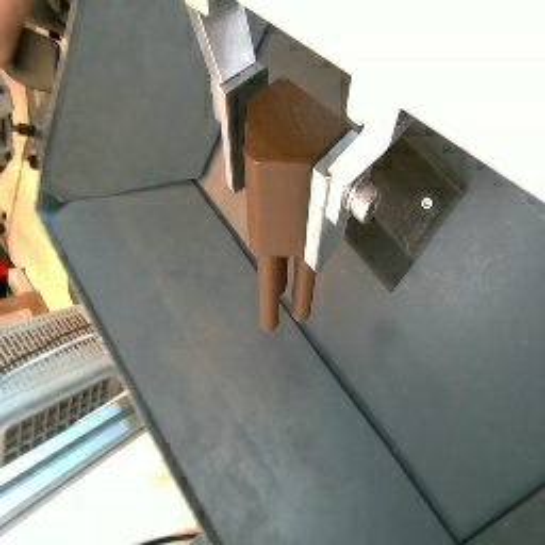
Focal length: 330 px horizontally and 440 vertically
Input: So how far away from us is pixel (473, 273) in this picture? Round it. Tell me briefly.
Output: The distance between the lens and pixel (473, 273) is 0.35 m.
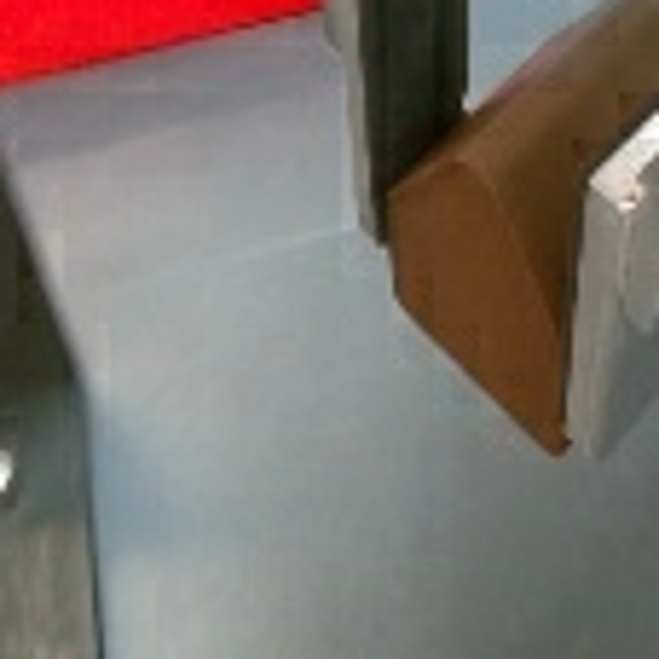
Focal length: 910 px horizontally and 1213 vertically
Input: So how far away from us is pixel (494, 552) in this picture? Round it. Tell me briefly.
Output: The distance between the lens and pixel (494, 552) is 0.24 m.
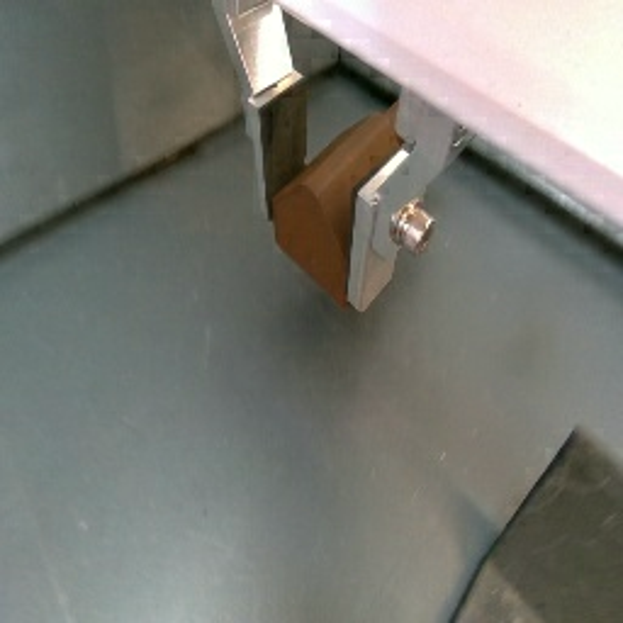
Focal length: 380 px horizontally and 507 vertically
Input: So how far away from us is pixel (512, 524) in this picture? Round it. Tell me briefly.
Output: The distance between the lens and pixel (512, 524) is 0.11 m.
